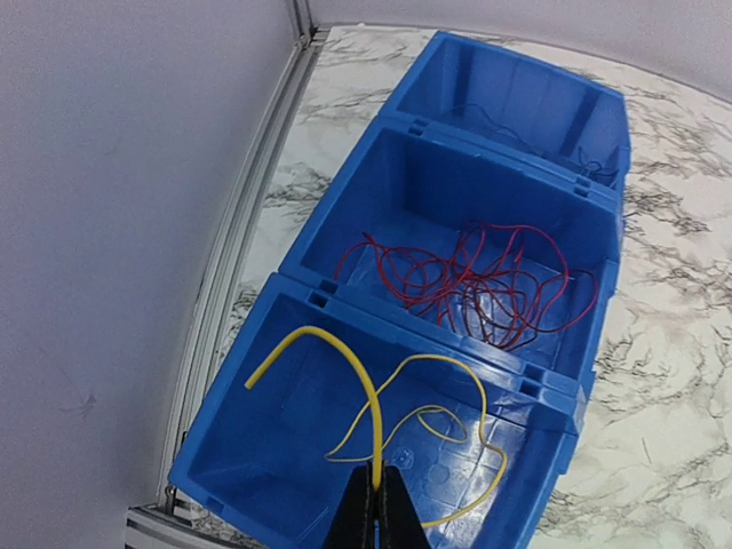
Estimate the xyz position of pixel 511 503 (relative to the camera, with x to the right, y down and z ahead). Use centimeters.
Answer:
(10.7, 17.0, 25.0)

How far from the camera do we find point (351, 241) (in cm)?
32.6

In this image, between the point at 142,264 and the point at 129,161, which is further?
the point at 142,264

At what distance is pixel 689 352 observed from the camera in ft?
1.003

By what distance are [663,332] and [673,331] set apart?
14mm

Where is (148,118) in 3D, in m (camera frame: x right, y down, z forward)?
(-0.200, -0.146, 0.282)

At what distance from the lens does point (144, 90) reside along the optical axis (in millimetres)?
269

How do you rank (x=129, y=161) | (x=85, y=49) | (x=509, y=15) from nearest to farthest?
(x=85, y=49) < (x=129, y=161) < (x=509, y=15)

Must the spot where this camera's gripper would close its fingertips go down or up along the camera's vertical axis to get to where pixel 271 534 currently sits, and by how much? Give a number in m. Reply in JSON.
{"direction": "down", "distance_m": 0.091}

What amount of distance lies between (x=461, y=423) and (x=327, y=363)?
0.126m

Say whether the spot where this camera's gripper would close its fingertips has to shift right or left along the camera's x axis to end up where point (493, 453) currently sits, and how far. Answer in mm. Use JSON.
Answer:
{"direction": "right", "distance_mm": 100}

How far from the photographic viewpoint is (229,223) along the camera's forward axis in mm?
427

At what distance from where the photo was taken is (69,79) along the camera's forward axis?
0.187 meters

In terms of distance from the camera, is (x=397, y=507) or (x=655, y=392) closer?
(x=397, y=507)

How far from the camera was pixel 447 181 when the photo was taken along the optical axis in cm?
31.2

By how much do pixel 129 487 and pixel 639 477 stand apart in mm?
487

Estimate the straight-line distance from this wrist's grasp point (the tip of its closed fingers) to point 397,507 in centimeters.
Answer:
2.4

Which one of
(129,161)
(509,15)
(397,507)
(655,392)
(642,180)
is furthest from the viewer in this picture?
(509,15)

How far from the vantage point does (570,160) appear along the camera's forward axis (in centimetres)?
39.5

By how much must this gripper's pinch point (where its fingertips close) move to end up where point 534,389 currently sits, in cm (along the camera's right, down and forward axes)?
(9.2, 0.9, 11.1)

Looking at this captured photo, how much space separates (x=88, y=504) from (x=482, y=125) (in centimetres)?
56.4

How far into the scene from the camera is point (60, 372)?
0.713 ft

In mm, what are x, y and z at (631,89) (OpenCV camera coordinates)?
(402, -299, 456)

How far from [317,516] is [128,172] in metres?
0.315

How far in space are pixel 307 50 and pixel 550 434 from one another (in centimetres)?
61.3

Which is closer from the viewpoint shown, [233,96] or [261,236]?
[261,236]

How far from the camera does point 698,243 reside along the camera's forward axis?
352mm
